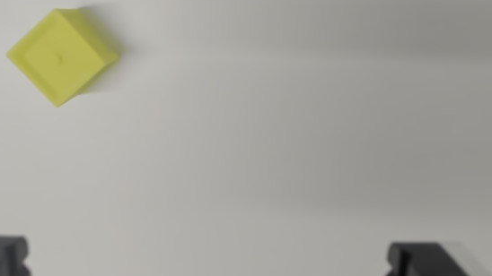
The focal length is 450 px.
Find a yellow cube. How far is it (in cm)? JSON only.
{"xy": [64, 53], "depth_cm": 34.9}
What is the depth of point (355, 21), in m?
0.39
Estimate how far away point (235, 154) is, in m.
0.42
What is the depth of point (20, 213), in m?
0.44
